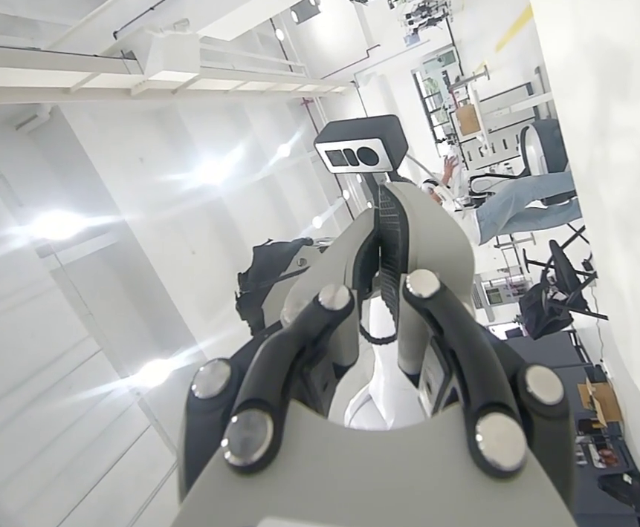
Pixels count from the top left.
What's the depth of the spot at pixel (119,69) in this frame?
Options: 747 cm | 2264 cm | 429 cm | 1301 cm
429 cm
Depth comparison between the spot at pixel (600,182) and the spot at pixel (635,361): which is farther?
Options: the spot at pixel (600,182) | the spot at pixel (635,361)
the spot at pixel (635,361)
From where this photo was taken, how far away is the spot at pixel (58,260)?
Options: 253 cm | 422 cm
422 cm
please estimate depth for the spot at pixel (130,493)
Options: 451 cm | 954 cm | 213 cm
451 cm
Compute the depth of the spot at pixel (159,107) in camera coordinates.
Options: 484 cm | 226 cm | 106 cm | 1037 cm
484 cm
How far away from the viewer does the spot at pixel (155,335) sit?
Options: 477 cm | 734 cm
477 cm
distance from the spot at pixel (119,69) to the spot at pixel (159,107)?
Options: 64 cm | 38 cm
64 cm
